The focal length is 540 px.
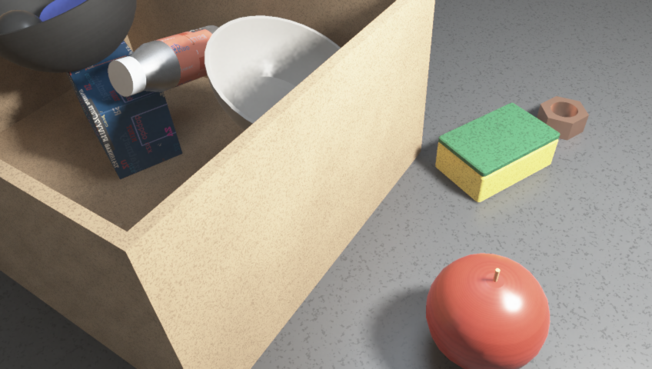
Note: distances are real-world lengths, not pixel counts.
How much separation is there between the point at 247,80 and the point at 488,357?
0.916 feet

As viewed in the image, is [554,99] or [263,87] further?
[554,99]

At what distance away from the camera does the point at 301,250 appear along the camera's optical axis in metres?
0.365

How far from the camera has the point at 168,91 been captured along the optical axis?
0.604m

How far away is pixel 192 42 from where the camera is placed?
18.62 inches

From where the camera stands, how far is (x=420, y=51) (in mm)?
420

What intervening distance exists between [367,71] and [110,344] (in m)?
0.252

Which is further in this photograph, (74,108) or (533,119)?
(74,108)

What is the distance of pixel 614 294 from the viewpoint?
1.279ft

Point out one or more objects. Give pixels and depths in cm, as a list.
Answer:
- box (125, 120): 46.9 cm
- bowl (67, 34): 43.4 cm
- sponge (496, 151): 45.3 cm
- nut (565, 110): 52.9 cm

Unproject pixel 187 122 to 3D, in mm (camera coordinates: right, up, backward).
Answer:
(-144, 65, -560)

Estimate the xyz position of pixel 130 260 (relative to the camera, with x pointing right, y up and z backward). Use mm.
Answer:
(-82, -32, -225)

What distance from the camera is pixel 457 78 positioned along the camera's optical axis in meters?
0.599

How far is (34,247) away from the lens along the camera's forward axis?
0.312 m

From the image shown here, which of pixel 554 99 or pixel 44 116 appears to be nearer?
pixel 554 99

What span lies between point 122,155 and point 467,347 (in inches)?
13.43

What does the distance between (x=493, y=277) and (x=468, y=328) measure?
3.5cm

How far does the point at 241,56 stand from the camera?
0.440m
